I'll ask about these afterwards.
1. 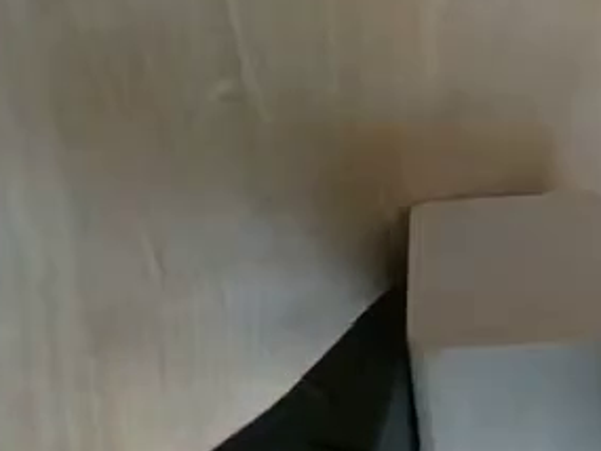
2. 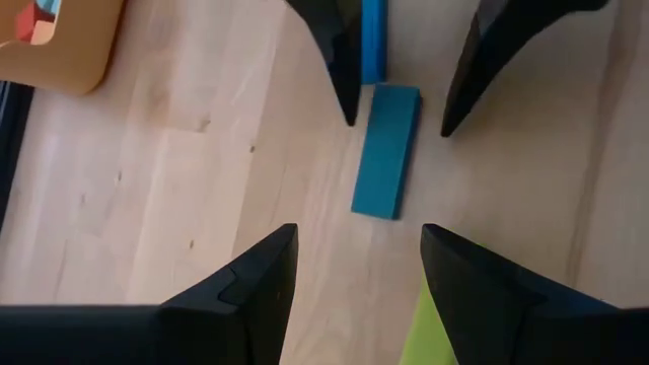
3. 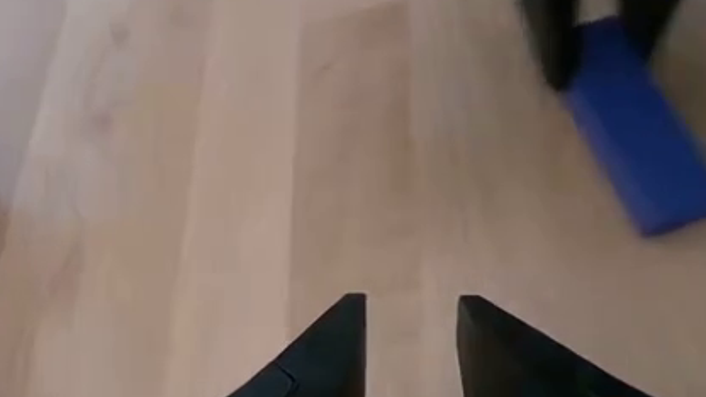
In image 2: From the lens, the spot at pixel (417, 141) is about 18.6 cm away.
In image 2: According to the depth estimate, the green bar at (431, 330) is 16.0 cm from the camera.
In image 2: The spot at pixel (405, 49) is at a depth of 19.4 cm.
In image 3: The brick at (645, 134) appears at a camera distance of 17.1 cm.
